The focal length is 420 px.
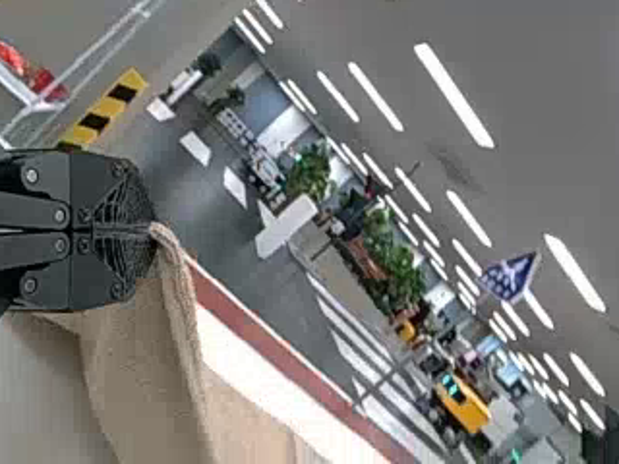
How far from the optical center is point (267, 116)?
350.18 inches

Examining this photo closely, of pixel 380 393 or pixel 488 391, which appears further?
pixel 488 391

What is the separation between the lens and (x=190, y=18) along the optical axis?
1.81 m

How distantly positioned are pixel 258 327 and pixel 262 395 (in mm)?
2718

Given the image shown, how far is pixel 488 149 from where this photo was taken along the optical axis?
14.846 feet

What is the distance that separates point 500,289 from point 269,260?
9.169 ft

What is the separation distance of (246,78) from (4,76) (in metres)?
7.66

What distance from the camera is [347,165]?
347.60 inches

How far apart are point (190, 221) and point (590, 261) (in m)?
4.14

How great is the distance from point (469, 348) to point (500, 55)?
6.11 m

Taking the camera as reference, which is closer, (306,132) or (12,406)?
(12,406)

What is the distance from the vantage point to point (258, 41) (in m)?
8.47

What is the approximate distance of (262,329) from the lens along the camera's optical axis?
3.26 m

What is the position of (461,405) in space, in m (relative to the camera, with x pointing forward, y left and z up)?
(5.849, -2.098, -2.402)

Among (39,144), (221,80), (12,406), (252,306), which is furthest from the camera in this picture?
(221,80)

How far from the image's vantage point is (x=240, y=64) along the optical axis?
8.59 meters

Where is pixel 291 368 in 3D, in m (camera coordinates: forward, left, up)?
(3.182, 0.143, -1.035)

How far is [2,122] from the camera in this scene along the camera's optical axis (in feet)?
5.85

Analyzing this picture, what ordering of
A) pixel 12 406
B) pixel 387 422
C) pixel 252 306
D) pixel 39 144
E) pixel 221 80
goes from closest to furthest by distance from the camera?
pixel 12 406 < pixel 39 144 < pixel 252 306 < pixel 387 422 < pixel 221 80

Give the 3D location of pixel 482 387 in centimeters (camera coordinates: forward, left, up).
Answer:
(765.0, -312.7, -282.2)

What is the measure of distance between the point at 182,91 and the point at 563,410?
9289 millimetres

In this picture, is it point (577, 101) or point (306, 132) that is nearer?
point (577, 101)

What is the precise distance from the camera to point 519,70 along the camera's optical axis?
9.935ft
